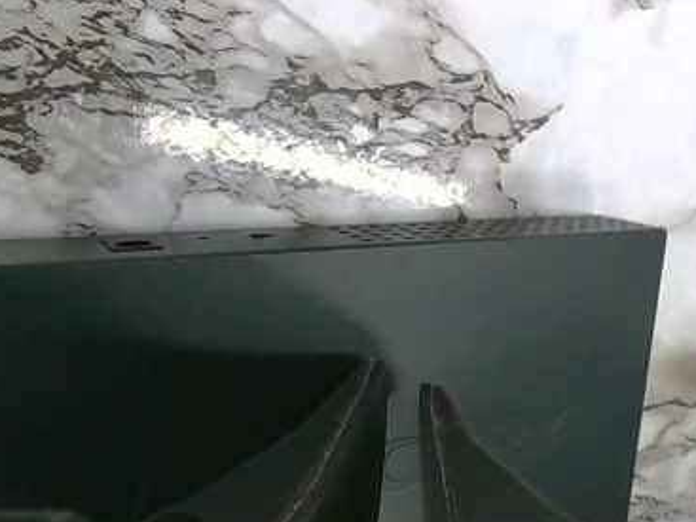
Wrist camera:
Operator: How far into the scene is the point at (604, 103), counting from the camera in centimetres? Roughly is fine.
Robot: About 20 cm.
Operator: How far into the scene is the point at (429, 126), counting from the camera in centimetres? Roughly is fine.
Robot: About 18 cm.
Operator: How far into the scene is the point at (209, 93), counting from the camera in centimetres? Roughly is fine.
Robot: About 15 cm.
